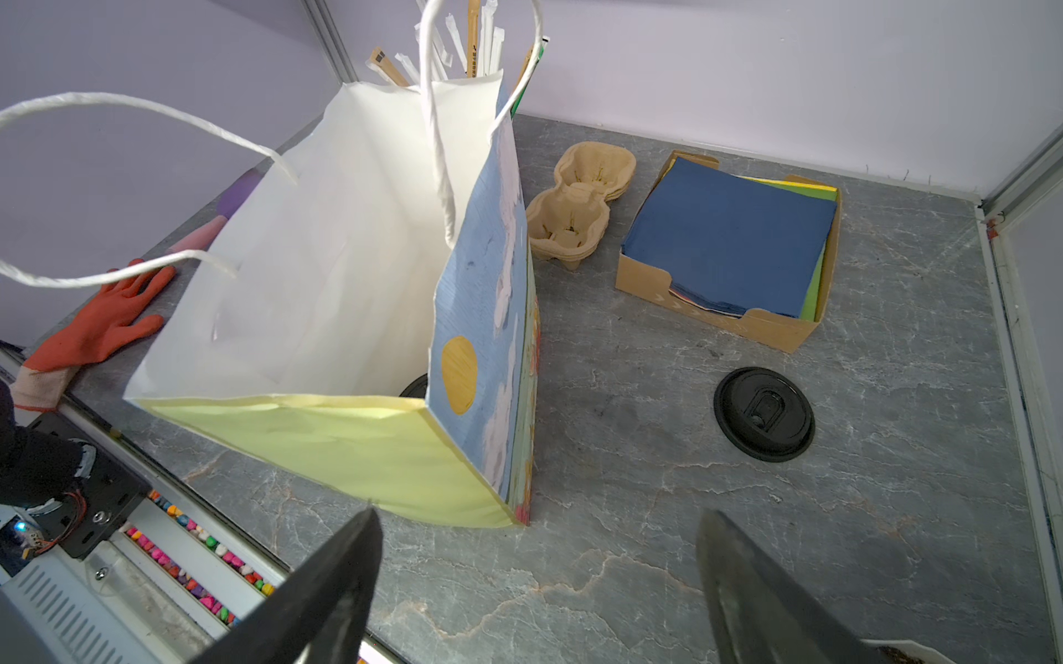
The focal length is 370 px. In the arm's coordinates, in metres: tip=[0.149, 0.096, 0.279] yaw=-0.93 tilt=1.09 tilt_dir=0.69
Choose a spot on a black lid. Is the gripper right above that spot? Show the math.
Black lid: at (762, 406)
Going straight down, the gripper lands at: (564, 581)
Gap right in the picture ≈ 0.198 m
Gap up in the picture ≈ 0.130 m
Picture right, in the arm's axes = (cos(yaw), sin(yaw)) = (cos(-0.93), sin(-0.93)) = (0.598, -0.802)
Picture up, in the arm's axes = (-sin(yaw), cos(yaw)) = (0.802, 0.598)
Move = gap right · picture right + gap up · picture up = 0.198 · (0.598, -0.802) + 0.130 · (0.802, 0.598) = (0.223, -0.081) m
Goal = tip + move = (0.149, 0.096) + (0.223, -0.081) = (0.372, 0.015) m
Distance to move = √(0.223² + (-0.081)²) = 0.237 m
Lined up (within 0.02 m)? 0.237 ≥ 0.02, so no
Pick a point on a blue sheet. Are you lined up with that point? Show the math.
Blue sheet: at (732, 233)
Going straight down, the gripper lands at: (564, 581)
Gap right in the picture ≈ 0.218 m
Gap up in the picture ≈ 0.320 m
Picture right, in the arm's axes = (cos(yaw), sin(yaw)) = (cos(-0.93), sin(-0.93)) = (0.598, -0.802)
Picture up, in the arm's axes = (-sin(yaw), cos(yaw)) = (0.802, 0.598)
Move = gap right · picture right + gap up · picture up = 0.218 · (0.598, -0.802) + 0.320 · (0.802, 0.598) = (0.387, 0.017) m
Goal = tip + move = (0.149, 0.096) + (0.387, 0.017) = (0.536, 0.113) m
Distance to move = √(0.387² + 0.017²) = 0.387 m
Lined up (within 0.02 m)? 0.387 ≥ 0.02, so no
